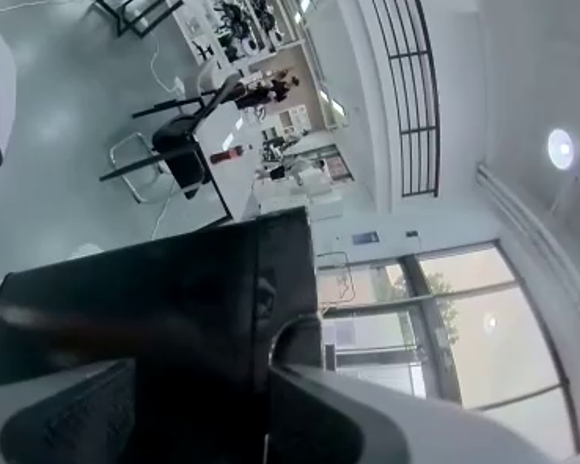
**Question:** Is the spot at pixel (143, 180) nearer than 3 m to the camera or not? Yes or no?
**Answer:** yes

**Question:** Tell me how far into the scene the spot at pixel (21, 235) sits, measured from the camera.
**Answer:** around 0.66 m

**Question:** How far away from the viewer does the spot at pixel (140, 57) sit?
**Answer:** around 1.88 m

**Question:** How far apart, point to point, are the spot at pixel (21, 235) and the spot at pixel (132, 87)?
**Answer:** around 1.75 m

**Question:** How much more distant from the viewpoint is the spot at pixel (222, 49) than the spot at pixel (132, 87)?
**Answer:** around 2.04 m

